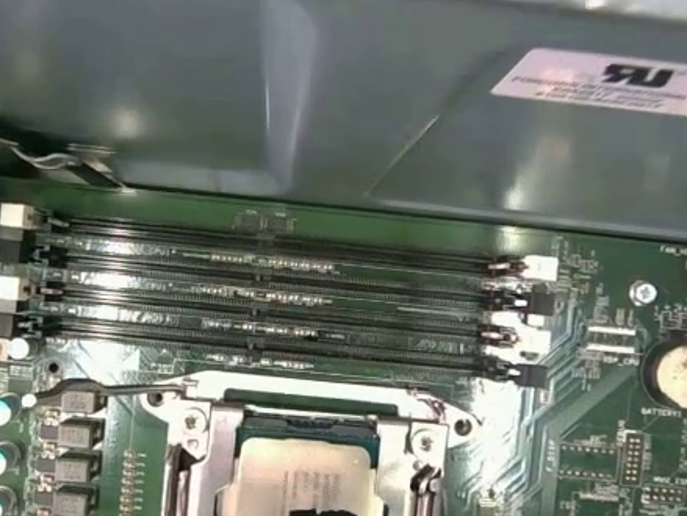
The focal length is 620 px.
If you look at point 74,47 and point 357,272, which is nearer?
point 74,47

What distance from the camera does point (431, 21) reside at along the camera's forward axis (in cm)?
7.2

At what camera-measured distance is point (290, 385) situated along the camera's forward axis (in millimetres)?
185

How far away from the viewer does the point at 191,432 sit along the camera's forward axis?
0.176m

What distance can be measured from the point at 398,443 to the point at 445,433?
0.049ft

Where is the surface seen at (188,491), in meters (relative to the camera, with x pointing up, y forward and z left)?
(-0.069, 0.175, 0.046)

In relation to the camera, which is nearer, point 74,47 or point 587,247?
point 74,47

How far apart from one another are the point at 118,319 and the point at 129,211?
33mm

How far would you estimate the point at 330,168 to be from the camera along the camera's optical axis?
149 mm

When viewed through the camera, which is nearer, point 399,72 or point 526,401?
point 399,72

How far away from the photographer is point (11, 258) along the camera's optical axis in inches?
6.36

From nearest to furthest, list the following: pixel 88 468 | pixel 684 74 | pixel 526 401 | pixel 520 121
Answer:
pixel 684 74 → pixel 520 121 → pixel 88 468 → pixel 526 401

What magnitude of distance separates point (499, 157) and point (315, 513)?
3.95 inches

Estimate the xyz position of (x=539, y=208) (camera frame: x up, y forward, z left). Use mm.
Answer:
(13, 179, -54)

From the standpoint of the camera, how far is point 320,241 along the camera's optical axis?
189mm

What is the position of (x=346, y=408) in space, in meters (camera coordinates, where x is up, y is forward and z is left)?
(-0.046, 0.186, -0.001)

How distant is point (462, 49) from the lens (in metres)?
0.079

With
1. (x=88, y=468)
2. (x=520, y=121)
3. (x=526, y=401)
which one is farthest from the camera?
(x=526, y=401)

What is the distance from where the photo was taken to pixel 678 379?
19.4cm

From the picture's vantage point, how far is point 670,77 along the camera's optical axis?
8.3 cm

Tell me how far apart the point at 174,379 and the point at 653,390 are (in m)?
0.146

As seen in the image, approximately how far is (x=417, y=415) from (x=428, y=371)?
14 mm

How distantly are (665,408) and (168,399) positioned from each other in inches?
6.06
